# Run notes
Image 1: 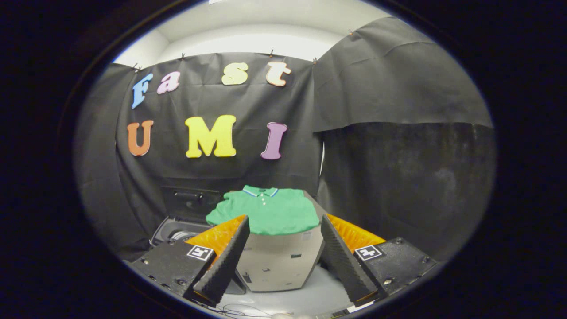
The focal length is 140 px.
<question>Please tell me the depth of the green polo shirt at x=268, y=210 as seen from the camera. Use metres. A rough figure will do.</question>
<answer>Maybe 0.46 metres.</answer>
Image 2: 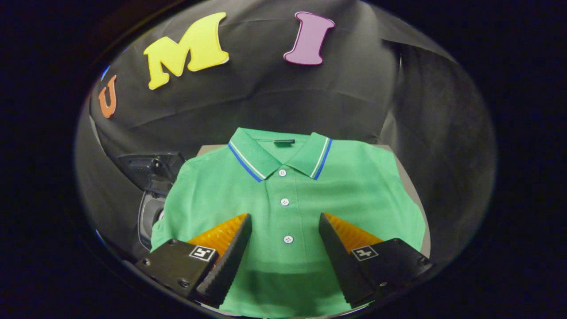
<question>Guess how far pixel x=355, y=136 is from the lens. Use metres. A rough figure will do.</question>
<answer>Estimated at 0.52 metres.</answer>
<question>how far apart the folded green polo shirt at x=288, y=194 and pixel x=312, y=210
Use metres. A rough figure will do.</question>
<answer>About 0.03 metres.</answer>
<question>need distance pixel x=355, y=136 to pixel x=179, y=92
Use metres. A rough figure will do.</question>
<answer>That's roughly 0.73 metres.</answer>
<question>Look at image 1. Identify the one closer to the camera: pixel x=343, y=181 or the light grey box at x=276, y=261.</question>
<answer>Looks like the light grey box at x=276, y=261.</answer>
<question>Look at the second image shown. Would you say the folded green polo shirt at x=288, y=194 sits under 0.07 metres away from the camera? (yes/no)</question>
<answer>No.</answer>
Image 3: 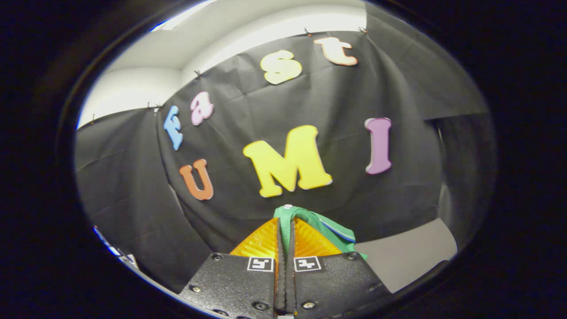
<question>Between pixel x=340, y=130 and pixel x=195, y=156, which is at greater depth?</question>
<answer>Pixel x=195, y=156, it's more distant.</answer>
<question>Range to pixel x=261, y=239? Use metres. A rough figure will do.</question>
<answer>Close to 0.10 metres.</answer>
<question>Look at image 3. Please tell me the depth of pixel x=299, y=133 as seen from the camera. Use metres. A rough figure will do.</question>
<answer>It's about 0.60 metres away.</answer>
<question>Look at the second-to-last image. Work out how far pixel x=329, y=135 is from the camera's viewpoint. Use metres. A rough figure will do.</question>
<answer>Its depth is about 0.54 metres.</answer>
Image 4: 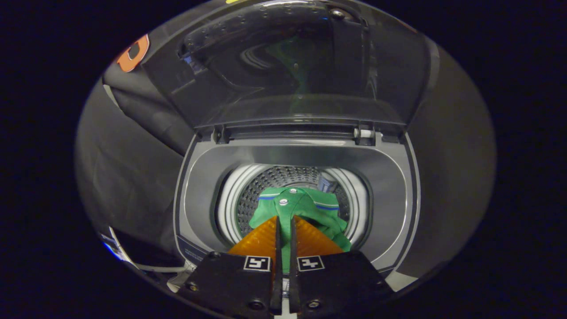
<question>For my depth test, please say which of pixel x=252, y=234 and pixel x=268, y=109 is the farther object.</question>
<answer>Pixel x=268, y=109 sits farther back.</answer>
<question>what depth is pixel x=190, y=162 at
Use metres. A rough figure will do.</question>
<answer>I'd say 0.21 metres.</answer>
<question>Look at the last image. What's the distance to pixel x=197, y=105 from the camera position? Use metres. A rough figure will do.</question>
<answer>Maybe 0.19 metres.</answer>
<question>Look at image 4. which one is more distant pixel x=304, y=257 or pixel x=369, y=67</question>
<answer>It's pixel x=369, y=67.</answer>
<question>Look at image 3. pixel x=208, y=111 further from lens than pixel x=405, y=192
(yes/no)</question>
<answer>Yes.</answer>
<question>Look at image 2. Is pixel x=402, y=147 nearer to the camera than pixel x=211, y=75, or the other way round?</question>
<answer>pixel x=211, y=75</answer>
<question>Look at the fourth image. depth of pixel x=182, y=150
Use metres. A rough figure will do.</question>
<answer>Maybe 0.80 metres.</answer>
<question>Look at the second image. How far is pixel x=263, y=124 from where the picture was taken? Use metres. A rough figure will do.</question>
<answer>I'd say 0.54 metres.</answer>
